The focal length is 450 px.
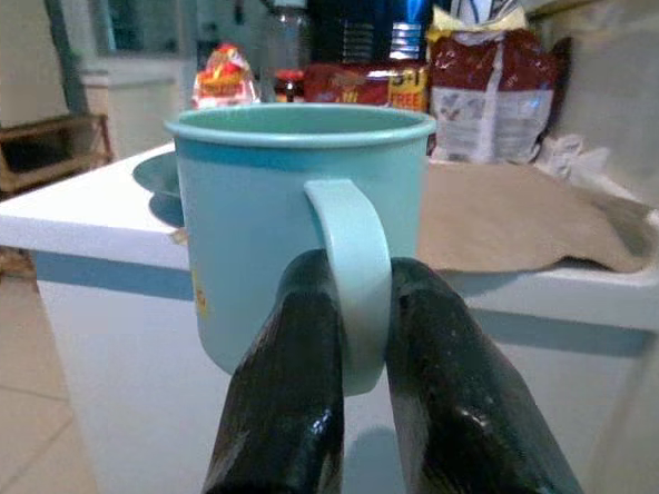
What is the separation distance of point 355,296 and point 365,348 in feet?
0.03

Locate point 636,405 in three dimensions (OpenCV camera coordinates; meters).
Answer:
(0.237, 0.122, 0.352)

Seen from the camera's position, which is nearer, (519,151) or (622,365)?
(622,365)

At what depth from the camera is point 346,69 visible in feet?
2.11

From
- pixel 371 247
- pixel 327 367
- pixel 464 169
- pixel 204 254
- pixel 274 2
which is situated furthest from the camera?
pixel 274 2

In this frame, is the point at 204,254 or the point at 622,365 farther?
the point at 622,365

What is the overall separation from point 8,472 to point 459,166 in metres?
1.14

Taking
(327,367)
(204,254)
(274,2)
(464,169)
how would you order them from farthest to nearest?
(274,2) → (464,169) → (204,254) → (327,367)

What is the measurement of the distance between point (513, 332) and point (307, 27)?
61.9 cm

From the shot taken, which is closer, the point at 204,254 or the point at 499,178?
the point at 204,254

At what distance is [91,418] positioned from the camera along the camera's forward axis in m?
0.52

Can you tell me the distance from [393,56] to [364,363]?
0.82 m

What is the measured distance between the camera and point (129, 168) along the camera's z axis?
1.813ft

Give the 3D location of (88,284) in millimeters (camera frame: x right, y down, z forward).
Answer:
(-230, 36, 428)

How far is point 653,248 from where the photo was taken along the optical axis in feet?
1.05

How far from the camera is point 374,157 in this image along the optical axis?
11.2 centimetres

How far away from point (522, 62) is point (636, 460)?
1.497 feet

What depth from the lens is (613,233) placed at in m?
0.37

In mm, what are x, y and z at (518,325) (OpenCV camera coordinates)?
(144, 60, 346)

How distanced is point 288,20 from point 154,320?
0.55 meters

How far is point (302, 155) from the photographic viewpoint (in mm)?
105

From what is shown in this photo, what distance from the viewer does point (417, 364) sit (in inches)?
2.56

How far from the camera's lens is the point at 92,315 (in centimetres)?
44.4
